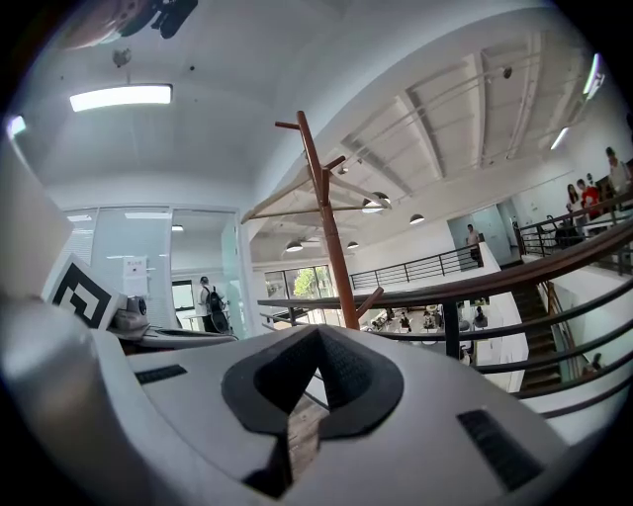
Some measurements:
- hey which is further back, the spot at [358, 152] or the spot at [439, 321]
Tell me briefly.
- Probably the spot at [439, 321].
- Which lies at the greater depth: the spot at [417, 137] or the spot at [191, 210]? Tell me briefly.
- It would be the spot at [417, 137].
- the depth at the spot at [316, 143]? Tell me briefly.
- Approximately 1.06 m.
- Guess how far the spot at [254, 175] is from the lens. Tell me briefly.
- Roughly 2.22 m from the viewpoint.
